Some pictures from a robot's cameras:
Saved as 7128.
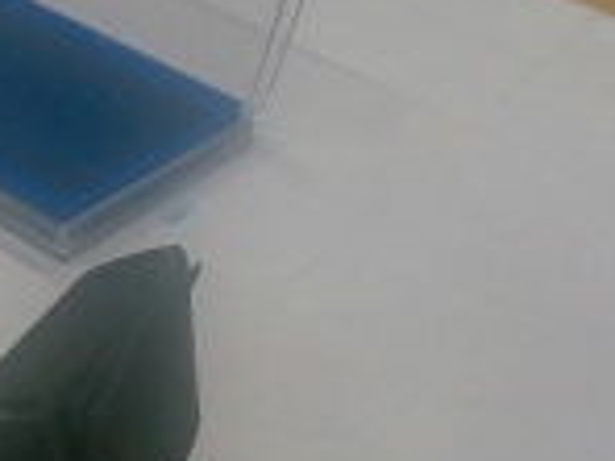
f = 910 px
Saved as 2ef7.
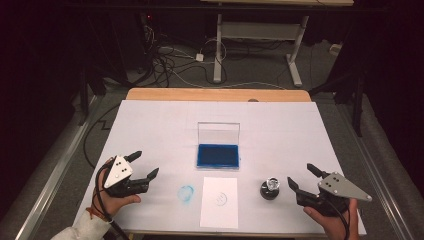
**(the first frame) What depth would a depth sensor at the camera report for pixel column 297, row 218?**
Approximately 11.7 inches.

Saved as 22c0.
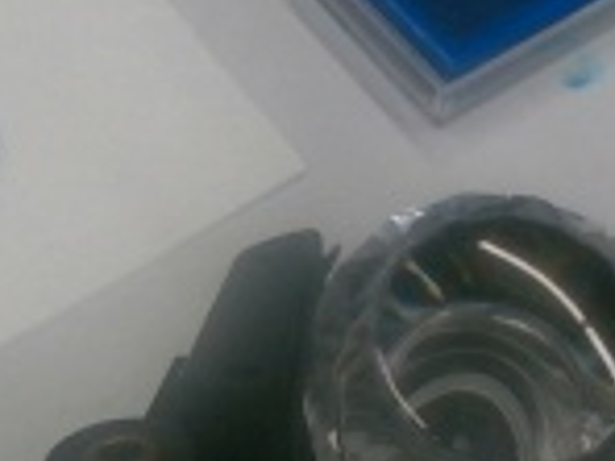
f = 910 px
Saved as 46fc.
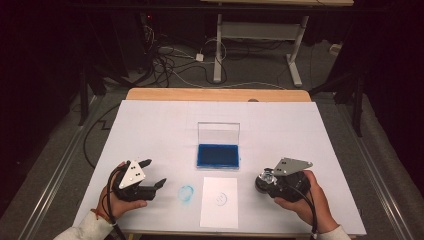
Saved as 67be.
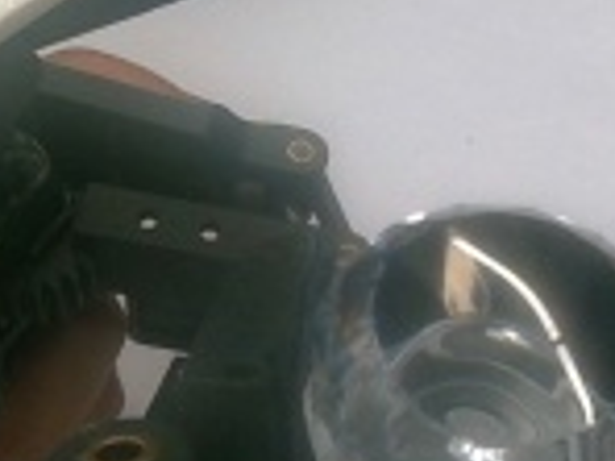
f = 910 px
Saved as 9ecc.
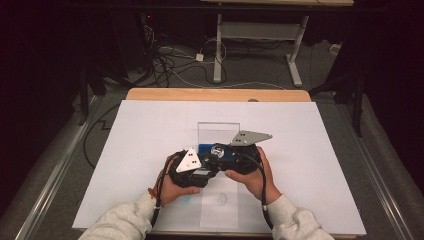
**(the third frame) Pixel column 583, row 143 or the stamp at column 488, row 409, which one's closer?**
The stamp at column 488, row 409.

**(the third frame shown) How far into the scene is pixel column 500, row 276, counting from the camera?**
Approximately 3.5 inches.

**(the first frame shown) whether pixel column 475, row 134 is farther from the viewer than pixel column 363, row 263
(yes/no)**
Yes.

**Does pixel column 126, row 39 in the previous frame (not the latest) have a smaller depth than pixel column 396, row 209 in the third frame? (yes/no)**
No.

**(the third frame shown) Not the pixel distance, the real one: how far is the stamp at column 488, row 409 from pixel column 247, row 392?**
Approximately 0.9 inches.

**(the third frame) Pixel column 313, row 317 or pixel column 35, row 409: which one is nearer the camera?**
Pixel column 313, row 317.

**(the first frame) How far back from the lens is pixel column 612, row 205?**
Approximately 12.7 inches.

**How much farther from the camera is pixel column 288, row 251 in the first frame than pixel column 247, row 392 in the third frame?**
8.1 inches.

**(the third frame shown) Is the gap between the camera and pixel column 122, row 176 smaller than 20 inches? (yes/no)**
Yes.

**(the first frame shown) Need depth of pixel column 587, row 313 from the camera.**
Approximately 10.8 inches.

